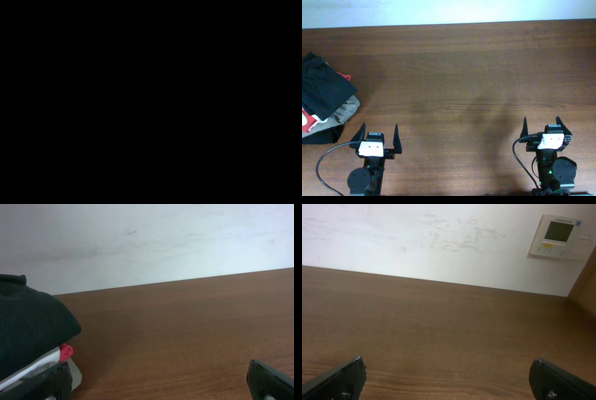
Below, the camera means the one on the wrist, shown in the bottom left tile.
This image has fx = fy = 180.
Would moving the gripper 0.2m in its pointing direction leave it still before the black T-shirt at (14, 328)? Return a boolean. false
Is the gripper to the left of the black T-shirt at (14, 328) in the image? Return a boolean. false
